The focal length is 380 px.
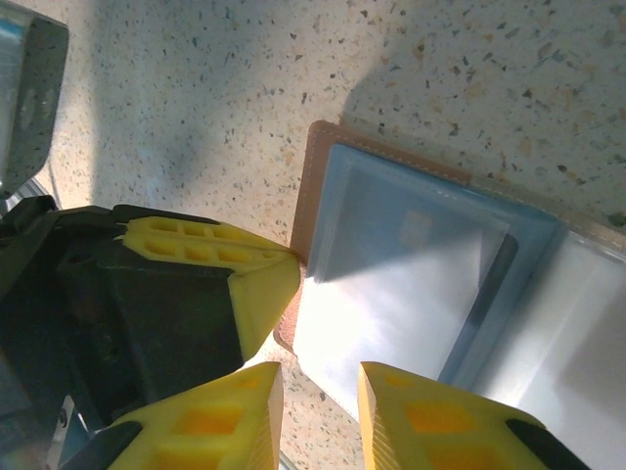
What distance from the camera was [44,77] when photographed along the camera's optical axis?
4.08 inches

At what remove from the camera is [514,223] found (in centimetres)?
9.1

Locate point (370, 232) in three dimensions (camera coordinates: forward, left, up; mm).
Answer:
(122, -18, 2)

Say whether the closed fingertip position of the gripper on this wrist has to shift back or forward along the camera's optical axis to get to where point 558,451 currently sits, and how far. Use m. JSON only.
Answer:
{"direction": "back", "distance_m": 0.039}

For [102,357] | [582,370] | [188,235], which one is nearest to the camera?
[582,370]

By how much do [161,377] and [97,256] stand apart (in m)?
0.04

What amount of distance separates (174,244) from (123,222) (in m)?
0.02

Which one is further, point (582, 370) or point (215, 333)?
point (215, 333)

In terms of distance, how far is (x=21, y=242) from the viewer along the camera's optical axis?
114 millimetres

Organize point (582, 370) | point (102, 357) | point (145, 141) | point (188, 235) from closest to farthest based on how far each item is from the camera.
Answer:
1. point (582, 370)
2. point (102, 357)
3. point (188, 235)
4. point (145, 141)

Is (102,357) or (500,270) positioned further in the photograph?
(102,357)

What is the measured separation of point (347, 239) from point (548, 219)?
0.194ft

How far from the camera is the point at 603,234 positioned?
3.64 inches

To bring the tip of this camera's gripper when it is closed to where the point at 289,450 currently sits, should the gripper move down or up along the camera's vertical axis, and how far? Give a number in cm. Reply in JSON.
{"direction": "down", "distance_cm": 8.3}

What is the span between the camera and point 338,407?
0.17 m

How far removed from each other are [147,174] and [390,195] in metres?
0.18

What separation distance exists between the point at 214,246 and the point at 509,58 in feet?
0.34

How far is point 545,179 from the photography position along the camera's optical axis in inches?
3.85

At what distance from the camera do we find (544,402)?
10.0cm

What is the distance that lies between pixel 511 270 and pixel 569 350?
2.5 centimetres

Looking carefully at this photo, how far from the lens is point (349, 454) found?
17.7cm

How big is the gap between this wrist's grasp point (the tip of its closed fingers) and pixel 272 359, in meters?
0.11

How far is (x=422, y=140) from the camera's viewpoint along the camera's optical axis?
117 millimetres

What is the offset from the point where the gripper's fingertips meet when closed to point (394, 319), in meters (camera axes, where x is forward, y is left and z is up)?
(0.031, -0.025, 0.009)

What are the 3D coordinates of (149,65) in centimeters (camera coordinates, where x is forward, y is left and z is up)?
(20.8, 9.0, 9.5)

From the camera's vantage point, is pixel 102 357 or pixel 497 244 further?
pixel 102 357

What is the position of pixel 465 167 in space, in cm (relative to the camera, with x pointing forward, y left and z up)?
(11.0, -4.4, 2.1)
